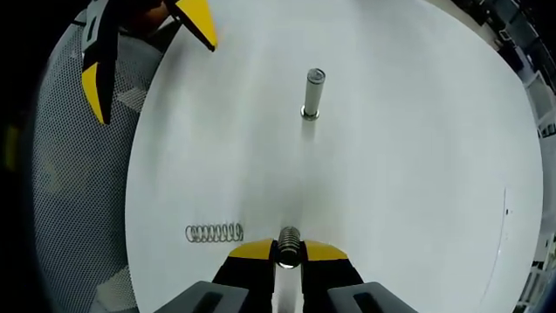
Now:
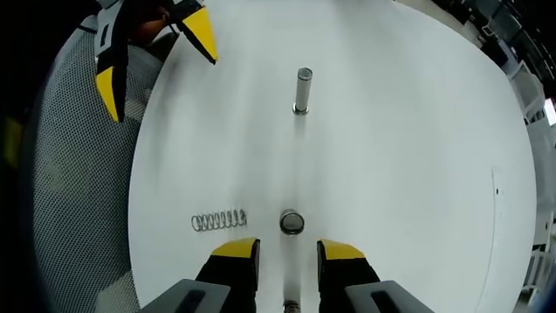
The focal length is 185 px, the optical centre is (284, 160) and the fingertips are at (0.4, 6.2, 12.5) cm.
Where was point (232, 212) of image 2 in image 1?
[228, 225]
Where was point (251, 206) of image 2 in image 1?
[251, 219]
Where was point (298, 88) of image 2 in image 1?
[308, 92]
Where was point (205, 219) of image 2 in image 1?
[200, 231]
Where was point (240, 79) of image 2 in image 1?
[245, 73]
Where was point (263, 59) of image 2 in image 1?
[272, 50]
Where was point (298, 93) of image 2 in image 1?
[307, 97]
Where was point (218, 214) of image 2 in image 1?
[213, 226]
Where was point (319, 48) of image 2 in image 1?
[332, 43]
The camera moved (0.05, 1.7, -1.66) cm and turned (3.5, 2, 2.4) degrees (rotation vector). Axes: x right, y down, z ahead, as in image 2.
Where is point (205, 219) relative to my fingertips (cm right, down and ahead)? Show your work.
In image 1: (200, 231)
Lens distortion: large, but it has little effect on this depth
With the camera's turn undone = (200, 231) rotated by (-3.5, -2, -2.4) degrees = (193, 249)
Parallax in y = 249 - 219 = 30 px
Pixels from centre = 249 - 160 = 89 px
Depth = (focal length * move down - pixels from centre * move ahead) / parallax = (185 * 1.7 - 89 * (-1.66)) / 30 = (314.5 - (-147.74)) / 30 = 462.24 / 30 = 15.4 cm
Right of the camera: about -7.3 cm
Down from the camera: about 5.5 cm
Offset = (right, down, depth) - fingertips = (-7.3, 5.5, 15.4) - (0.4, 6.2, 12.5) = (-7.7, -0.7, 2.9) cm
Between the fingers? no
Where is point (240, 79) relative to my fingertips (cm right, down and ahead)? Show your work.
In image 1: (245, 73)
Lens distortion: small
With the camera's turn undone = (245, 73) rotated by (-3.5, -2, -2.4) degrees = (236, 88)
Parallax in y = 88 - 79 = 9 px, too small to triangulate
Estimated depth: about 20.4 cm
Right of the camera: about -5.3 cm
Down from the camera: about -9.8 cm
Offset = (right, down, depth) - fingertips = (-5.3, -9.8, 20.4) - (0.4, 6.2, 12.5) = (-5.7, -16.0, 7.9) cm
Between the fingers? no
